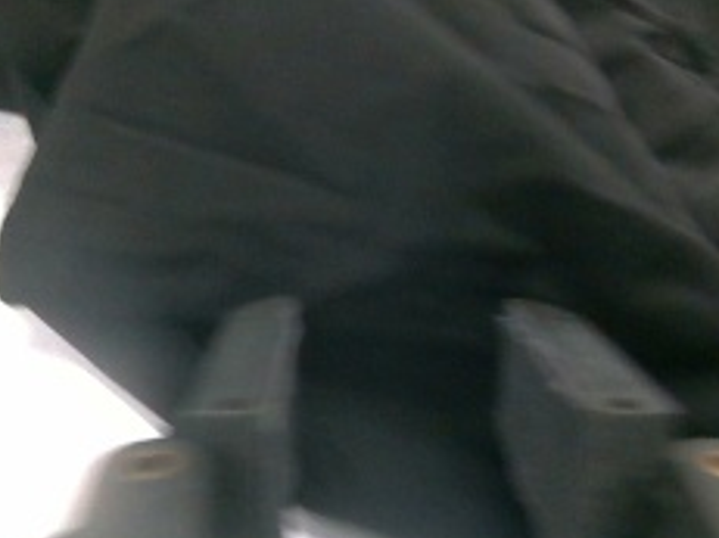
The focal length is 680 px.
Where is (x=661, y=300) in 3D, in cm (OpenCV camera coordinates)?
(5.0, 0.5, 11.3)

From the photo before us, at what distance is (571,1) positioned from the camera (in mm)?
184

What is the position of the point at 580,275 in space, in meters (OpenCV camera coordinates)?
(0.036, 0.001, 0.111)

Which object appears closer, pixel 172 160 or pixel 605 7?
pixel 172 160

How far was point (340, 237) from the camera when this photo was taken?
0.376 feet

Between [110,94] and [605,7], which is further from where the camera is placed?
[605,7]

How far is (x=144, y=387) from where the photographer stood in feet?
0.404

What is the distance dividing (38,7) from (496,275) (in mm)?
130

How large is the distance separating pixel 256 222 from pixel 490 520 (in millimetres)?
63

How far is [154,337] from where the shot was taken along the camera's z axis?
12.7 centimetres

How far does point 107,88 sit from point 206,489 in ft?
0.285

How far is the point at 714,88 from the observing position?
0.620 ft

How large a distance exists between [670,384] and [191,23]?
10.6cm

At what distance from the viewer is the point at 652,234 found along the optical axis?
0.109 metres

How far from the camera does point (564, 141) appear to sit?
0.109m

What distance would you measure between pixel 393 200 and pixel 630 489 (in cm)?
5.8

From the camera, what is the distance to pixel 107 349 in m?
0.129

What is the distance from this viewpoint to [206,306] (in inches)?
4.85

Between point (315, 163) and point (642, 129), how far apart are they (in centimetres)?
9.6

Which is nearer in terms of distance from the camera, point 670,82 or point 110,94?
point 110,94

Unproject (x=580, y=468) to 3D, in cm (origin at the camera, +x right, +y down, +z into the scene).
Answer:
(2.4, 2.2, 7.4)
